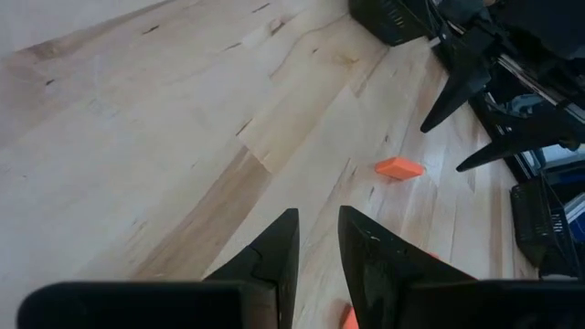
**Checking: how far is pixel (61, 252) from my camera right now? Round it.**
12 centimeters

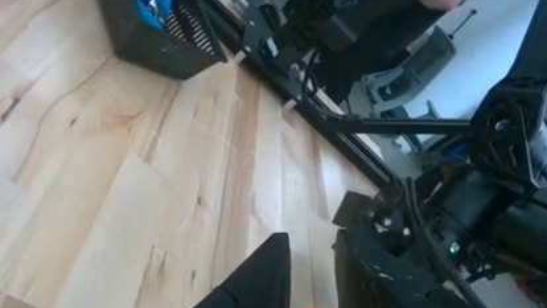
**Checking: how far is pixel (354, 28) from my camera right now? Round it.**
58 centimeters

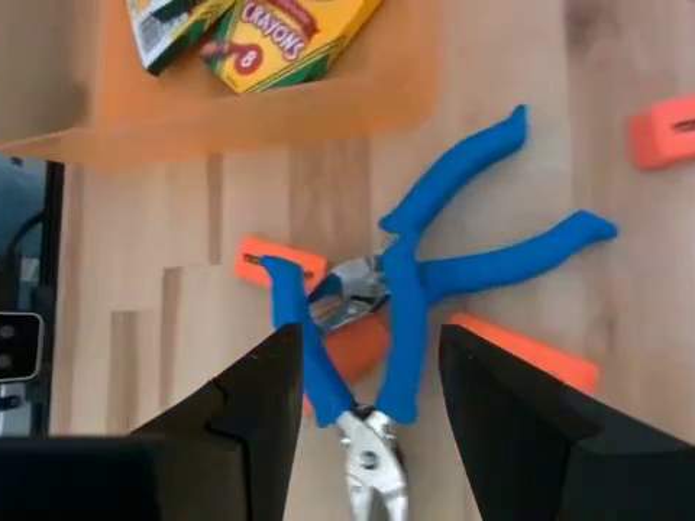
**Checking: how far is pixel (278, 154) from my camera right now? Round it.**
25 centimeters

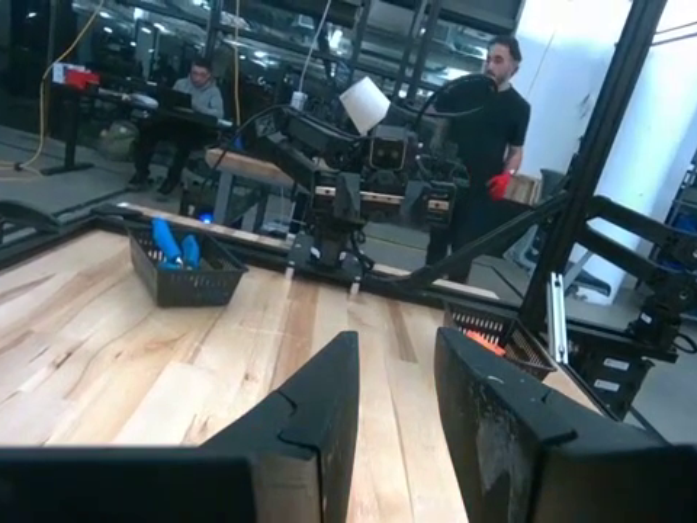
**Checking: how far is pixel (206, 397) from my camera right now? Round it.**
41 centimeters

